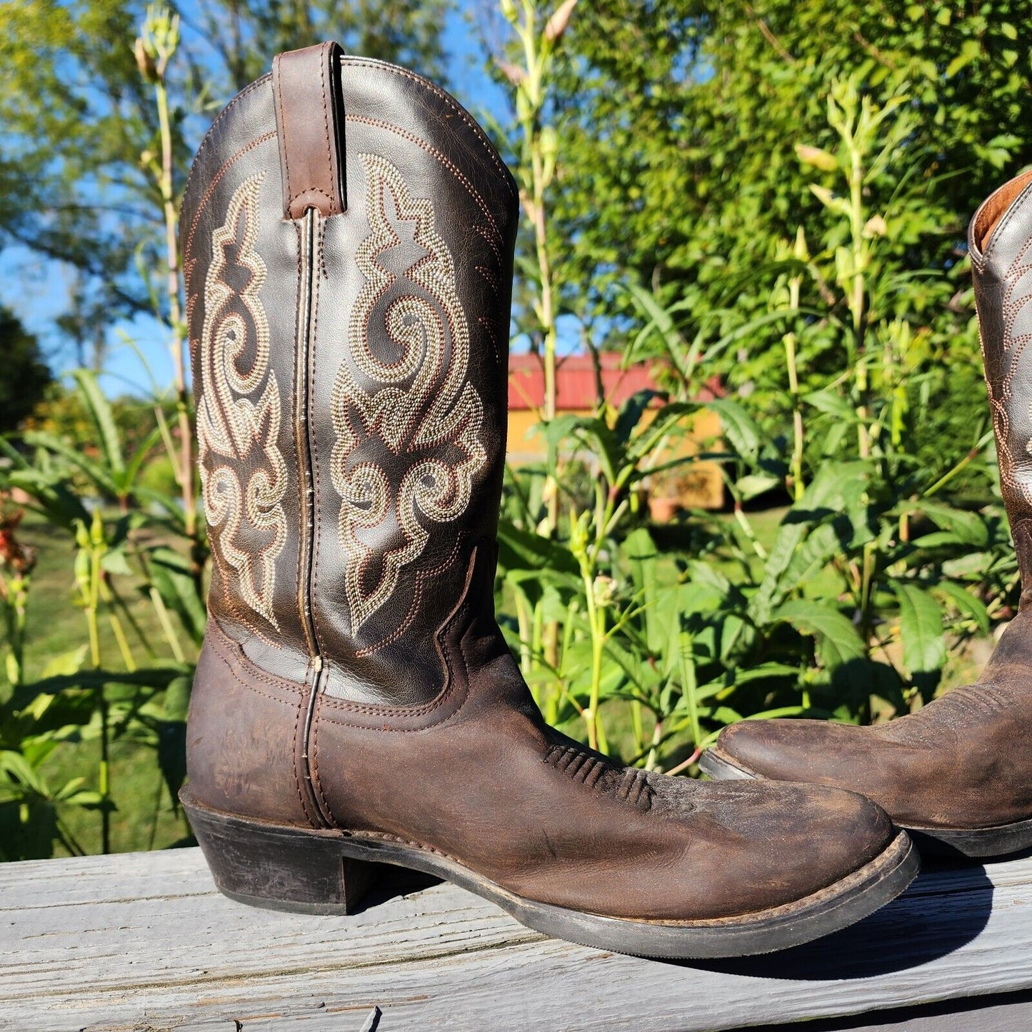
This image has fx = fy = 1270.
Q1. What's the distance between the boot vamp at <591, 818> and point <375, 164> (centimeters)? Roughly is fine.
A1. Roughly 28 centimeters

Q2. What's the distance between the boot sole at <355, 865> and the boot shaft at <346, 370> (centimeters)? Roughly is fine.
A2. Roughly 21 centimeters

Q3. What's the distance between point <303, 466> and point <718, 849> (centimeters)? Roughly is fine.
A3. Roughly 23 centimeters

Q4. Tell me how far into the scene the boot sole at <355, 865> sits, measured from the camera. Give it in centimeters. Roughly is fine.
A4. Roughly 54 centimeters

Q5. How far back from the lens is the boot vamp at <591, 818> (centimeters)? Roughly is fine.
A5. Roughly 50 centimeters

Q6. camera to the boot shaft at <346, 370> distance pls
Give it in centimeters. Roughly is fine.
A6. Roughly 51 centimeters

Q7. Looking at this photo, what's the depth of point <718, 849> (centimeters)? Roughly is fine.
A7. Roughly 49 centimeters

